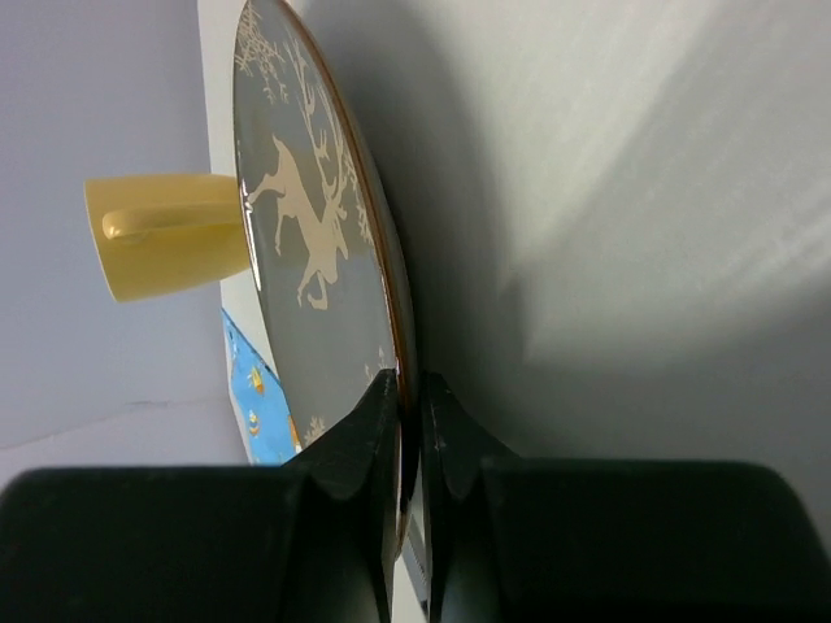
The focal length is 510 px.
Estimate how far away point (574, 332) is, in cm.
10.5
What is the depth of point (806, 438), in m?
0.07
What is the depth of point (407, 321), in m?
0.13
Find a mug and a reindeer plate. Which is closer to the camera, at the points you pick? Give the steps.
Mug: at (169, 234), depth ~ 30.9 cm
Reindeer plate: at (330, 278), depth ~ 20.4 cm
Compare the depths: 20.4 < 30.9
Closer to the camera: reindeer plate
